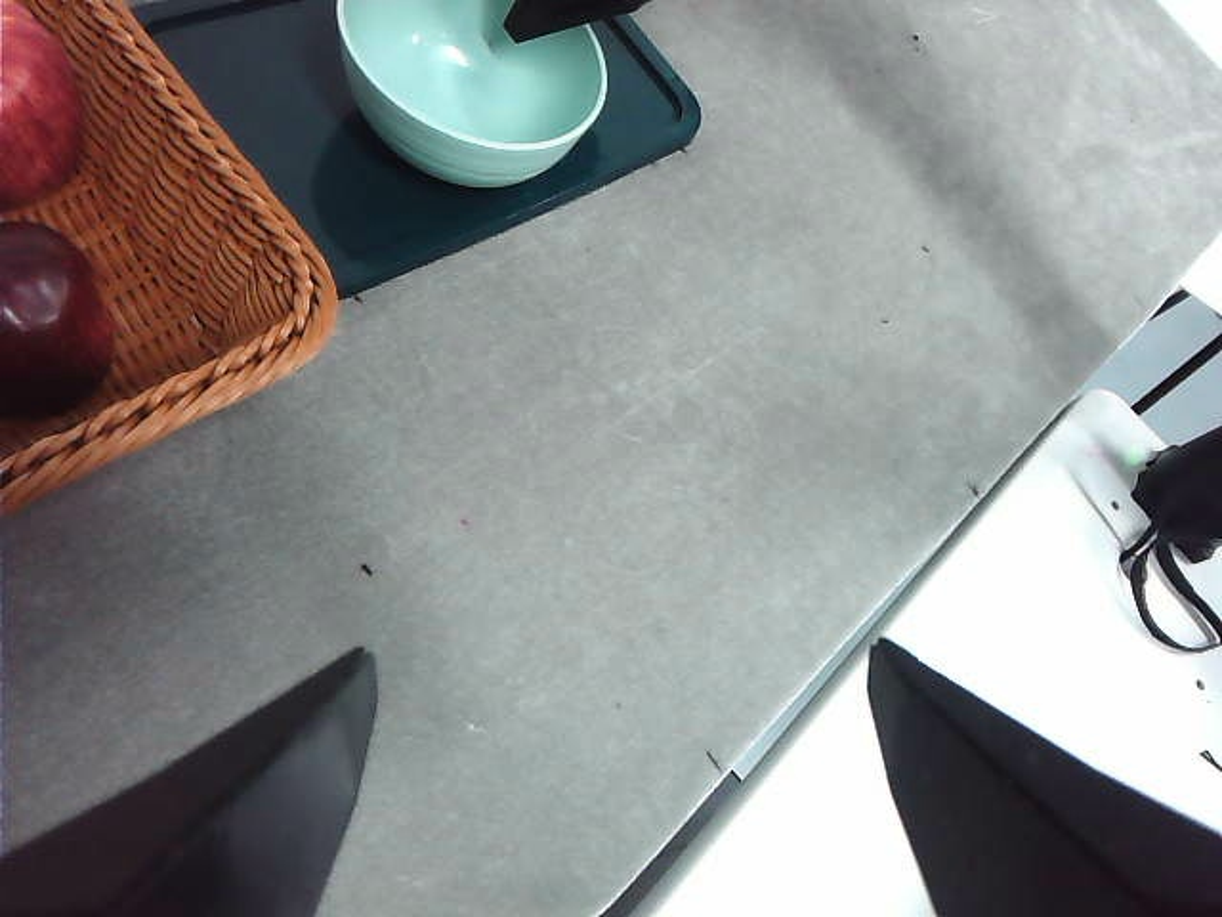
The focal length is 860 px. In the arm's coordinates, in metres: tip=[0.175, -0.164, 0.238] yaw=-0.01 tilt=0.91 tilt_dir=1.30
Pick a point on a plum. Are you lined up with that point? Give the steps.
Plum: pixel (42, 316)
Spot straight below the gripper: (427, 837)
Error right in the image: about -0.142 m
Error up in the image: about 0.138 m
Image right, in the arm's axes = (cos(yaw), sin(yaw)) = (cos(-0.01), sin(-0.01)) = (1.000, -0.010)
Image up, in the arm's axes = (-sin(yaw), cos(yaw)) = (0.010, 1.000)
Move = error right * image right + error up * image up = -0.142 * (1.000, -0.010) + 0.138 * (0.010, 1.000) = (-0.141, 0.139) m
New position = tip + move = (0.175, -0.164) + (-0.141, 0.139) = (0.034, -0.025) m
Distance to move = sqrt((-0.141)^2 + 0.139^2) = 0.198 m
Lined up (within 0.02 m)? 0.198 >= 0.02, so no
